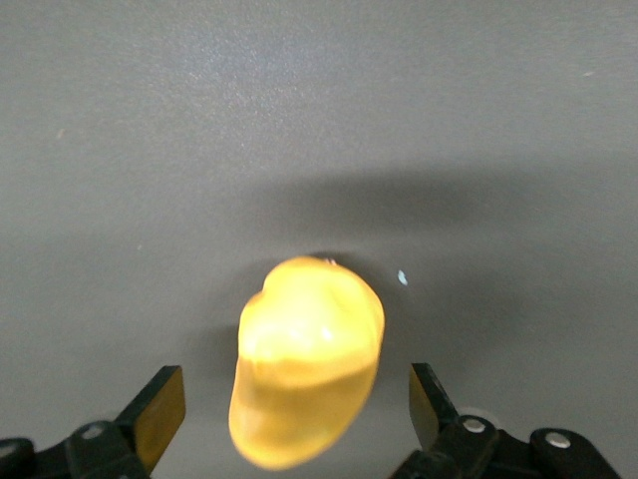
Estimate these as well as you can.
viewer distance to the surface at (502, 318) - 0.19 m
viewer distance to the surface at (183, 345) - 0.20 m
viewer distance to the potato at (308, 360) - 0.15 m
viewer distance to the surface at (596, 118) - 0.17 m
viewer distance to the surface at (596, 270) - 0.19 m
